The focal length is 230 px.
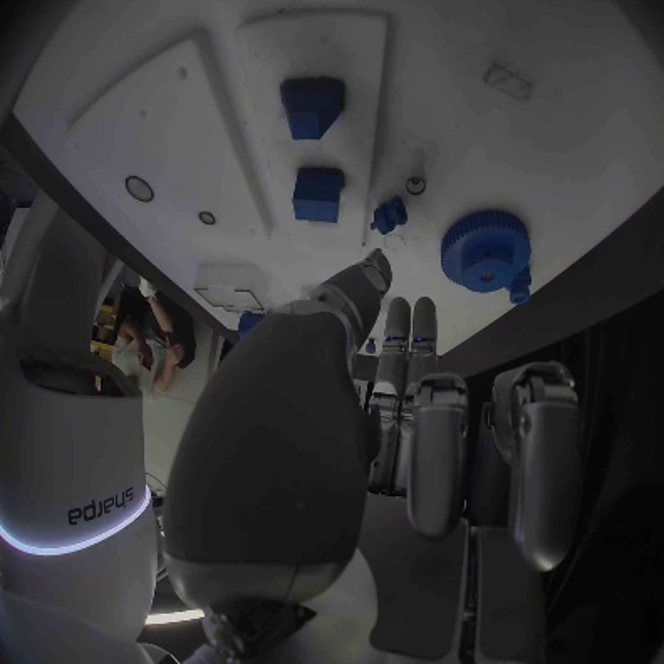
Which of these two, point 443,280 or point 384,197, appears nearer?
point 384,197

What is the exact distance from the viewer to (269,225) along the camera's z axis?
0.15 metres

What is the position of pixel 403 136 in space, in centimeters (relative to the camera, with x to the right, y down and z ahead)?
(3.1, -7.3, 8.9)

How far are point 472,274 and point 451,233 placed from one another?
0.081ft

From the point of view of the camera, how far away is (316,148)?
9.3cm

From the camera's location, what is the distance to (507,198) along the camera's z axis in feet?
0.31

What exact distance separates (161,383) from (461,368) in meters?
1.78

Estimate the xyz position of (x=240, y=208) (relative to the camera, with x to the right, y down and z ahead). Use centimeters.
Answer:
(-5.8, -6.3, 13.1)

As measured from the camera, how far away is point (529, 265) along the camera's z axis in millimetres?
130

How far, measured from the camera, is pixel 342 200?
0.387 feet

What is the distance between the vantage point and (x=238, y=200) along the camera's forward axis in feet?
0.41

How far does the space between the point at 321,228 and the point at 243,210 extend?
0.05m

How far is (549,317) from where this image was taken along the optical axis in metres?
0.18

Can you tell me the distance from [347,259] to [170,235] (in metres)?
0.15

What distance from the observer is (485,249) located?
0.11 meters

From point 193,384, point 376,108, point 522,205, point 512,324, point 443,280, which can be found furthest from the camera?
point 193,384

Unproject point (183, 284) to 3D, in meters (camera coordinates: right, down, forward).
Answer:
(-0.181, -0.050, 0.245)

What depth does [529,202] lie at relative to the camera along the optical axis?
0.09m

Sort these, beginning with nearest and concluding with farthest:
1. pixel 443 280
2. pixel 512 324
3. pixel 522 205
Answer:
1. pixel 522 205
2. pixel 443 280
3. pixel 512 324

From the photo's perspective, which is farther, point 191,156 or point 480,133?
point 191,156

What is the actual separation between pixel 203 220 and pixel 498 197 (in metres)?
0.18

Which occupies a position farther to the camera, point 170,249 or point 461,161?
point 170,249

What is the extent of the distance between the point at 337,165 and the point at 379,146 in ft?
0.07
